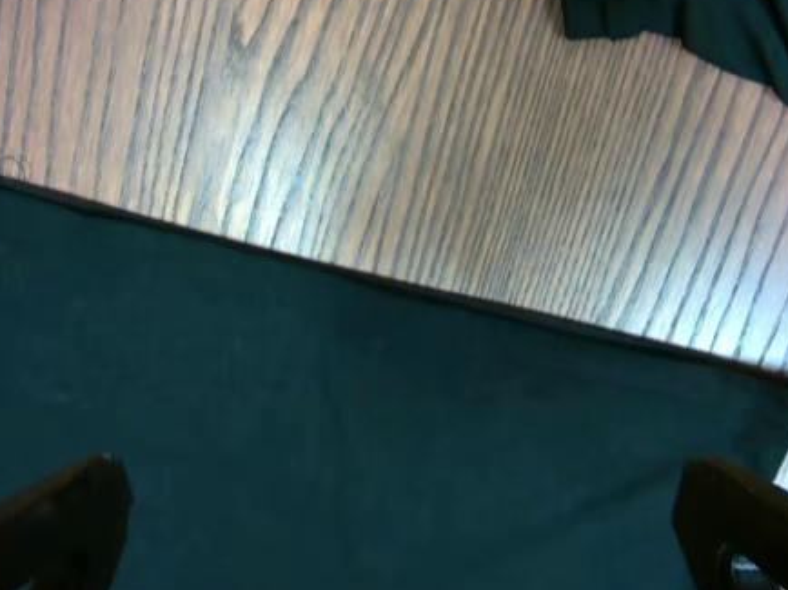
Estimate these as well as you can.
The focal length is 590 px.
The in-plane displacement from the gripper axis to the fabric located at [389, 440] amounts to 6 mm left and 96 mm down.
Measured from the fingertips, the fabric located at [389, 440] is 155 mm away.
